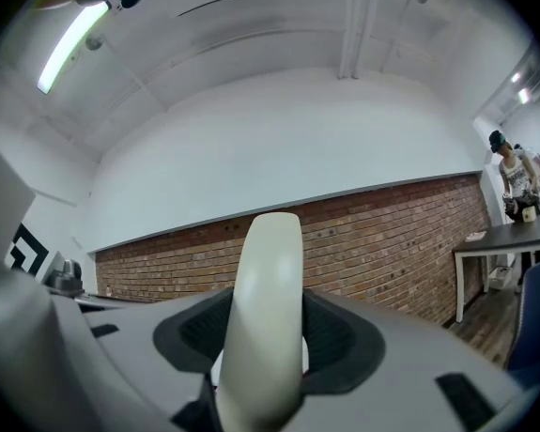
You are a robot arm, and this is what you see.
1. Tell me the distance from the camera to the spot at [184, 100].
1. 654.4 cm 2. 298.6 cm 3. 136.2 cm 4. 62.2 cm
3.
2. Along the viewing direction, how far away is the spot at [239, 290]?
1. 18.7 cm 2. 8.8 cm 3. 4.1 cm
2.
3. Please tell me whether the spot at [151, 119] or the spot at [150, 218] is farther from the camera.
1. the spot at [150, 218] 2. the spot at [151, 119]
2.
4. What distance is the spot at [227, 115] from the camera at?
1. 114.5 cm 2. 56.1 cm
1.
5. How far off is the spot at [250, 211] from the spot at [239, 290]?
1. 83.4 cm 2. 45.2 cm
1.
6. between the spot at [249, 102] and the spot at [250, 211] which is further from camera
1. the spot at [250, 211] 2. the spot at [249, 102]
2.
7. Find the real distance, not the image one, between the spot at [151, 119] and the spot at [184, 100].
1. 108.7 cm 2. 211.1 cm 3. 55.9 cm
3.
